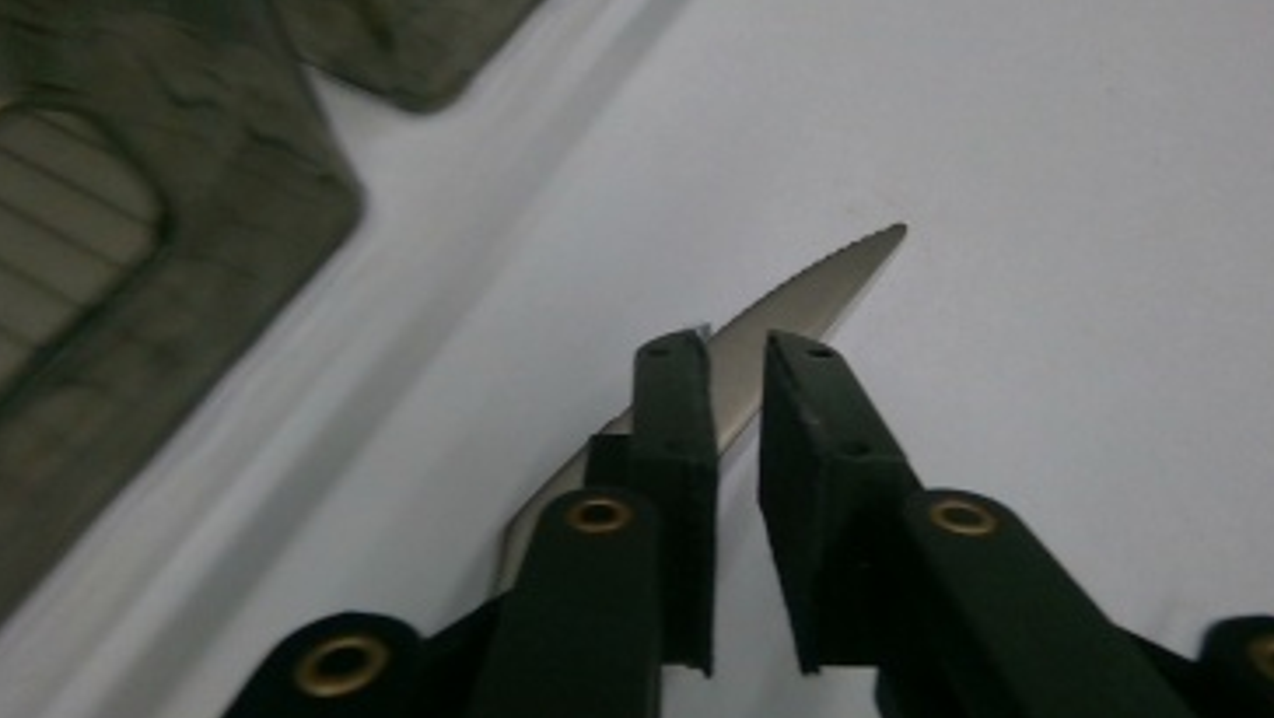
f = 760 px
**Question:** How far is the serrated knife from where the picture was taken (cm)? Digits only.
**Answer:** 14.9

